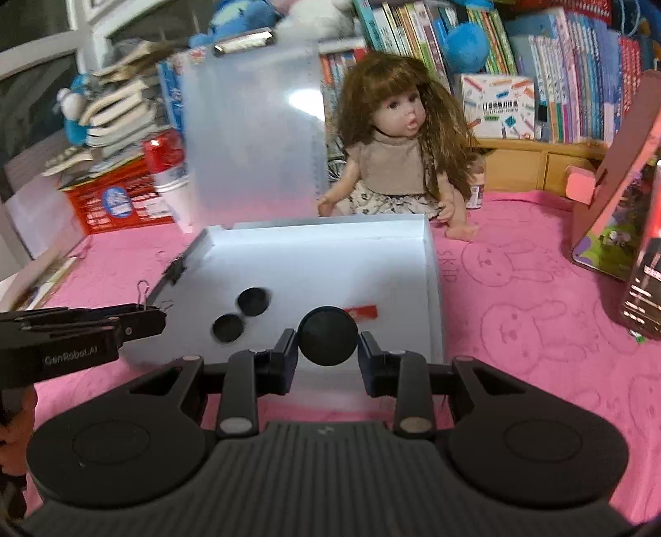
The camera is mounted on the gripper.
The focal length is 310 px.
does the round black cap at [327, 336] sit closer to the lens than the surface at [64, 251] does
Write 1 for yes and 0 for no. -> 1
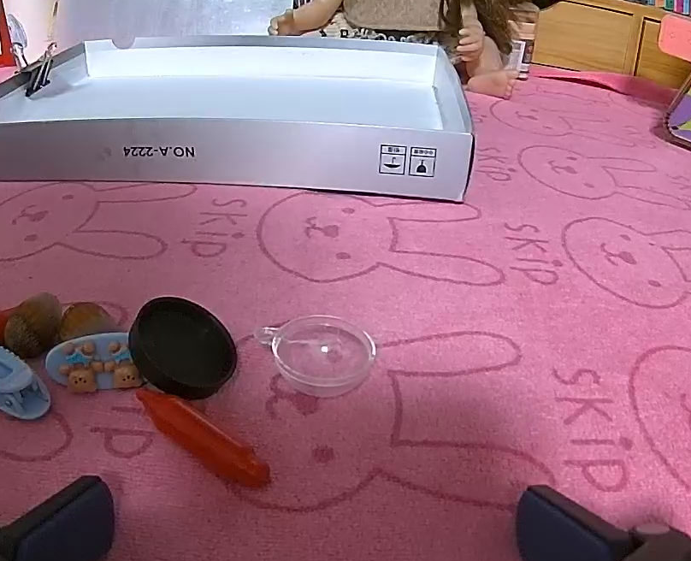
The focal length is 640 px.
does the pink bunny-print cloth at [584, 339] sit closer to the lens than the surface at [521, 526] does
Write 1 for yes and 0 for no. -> 0
